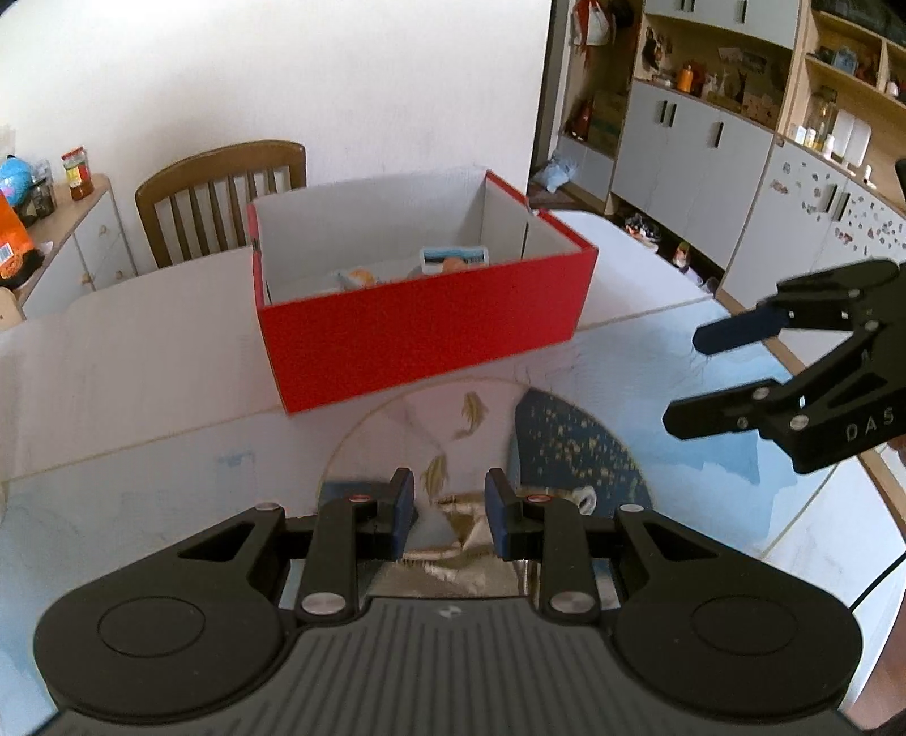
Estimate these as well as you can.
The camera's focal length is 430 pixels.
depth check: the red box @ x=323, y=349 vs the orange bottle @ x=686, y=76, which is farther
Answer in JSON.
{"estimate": "orange bottle"}
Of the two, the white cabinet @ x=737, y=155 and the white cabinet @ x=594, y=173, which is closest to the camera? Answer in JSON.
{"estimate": "white cabinet @ x=737, y=155"}
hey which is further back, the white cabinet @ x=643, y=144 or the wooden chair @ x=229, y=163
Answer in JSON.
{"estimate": "white cabinet"}
